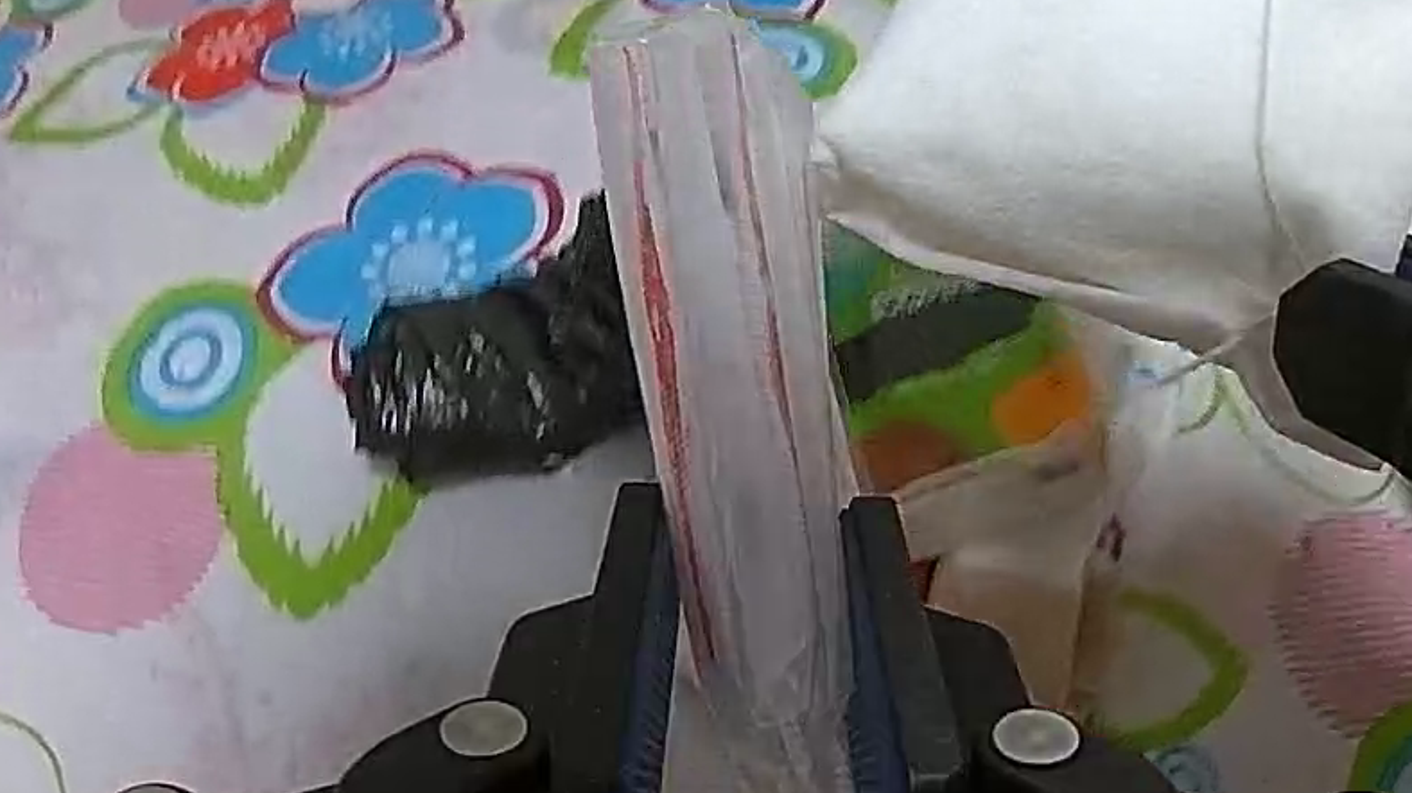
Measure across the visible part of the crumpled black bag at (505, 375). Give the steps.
True size ≈ 4.4 cm
Opposite edges: (461, 290), (554, 469)
Apparent size = √((554 − 461)² + (469 − 290)²) = 202 px
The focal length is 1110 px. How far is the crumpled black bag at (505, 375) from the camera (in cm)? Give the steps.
Distance from the camera = focal length × true size / apparent size = 1110 × 4.4 / 202 = 24.2 cm
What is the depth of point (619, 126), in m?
0.133
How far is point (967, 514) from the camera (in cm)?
20.5
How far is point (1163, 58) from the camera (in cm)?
12.8
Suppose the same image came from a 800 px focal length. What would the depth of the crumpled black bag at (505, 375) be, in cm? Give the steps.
Distance from the camera = focal length × true size / apparent size = 800 × 4.4 / 202 = 17.4 cm
